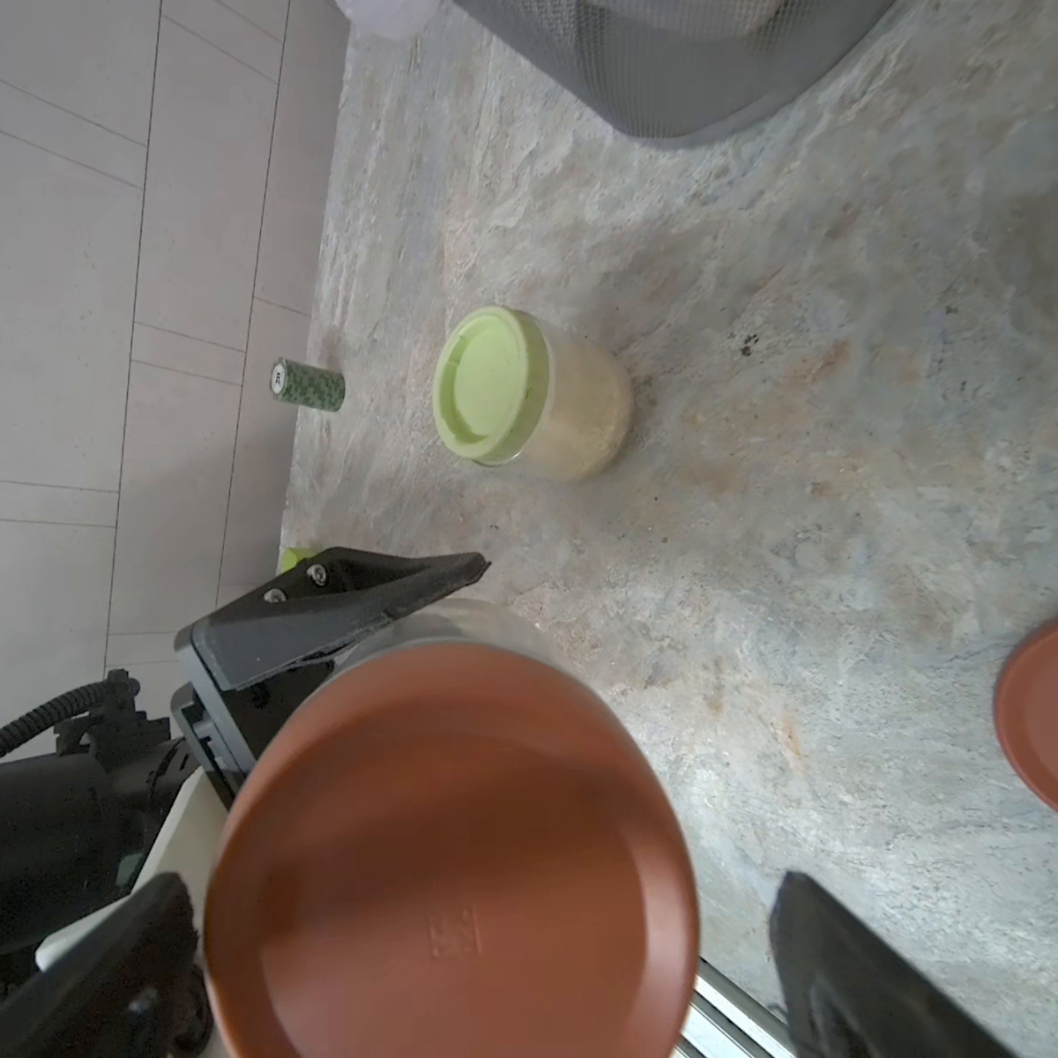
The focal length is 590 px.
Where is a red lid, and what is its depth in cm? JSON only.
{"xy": [388, 949], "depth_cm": 9.6}
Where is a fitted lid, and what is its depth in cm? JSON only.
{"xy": [494, 361], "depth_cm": 33.6}
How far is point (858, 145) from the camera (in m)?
0.299
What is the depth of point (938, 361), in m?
0.274
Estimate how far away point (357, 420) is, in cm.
63.1
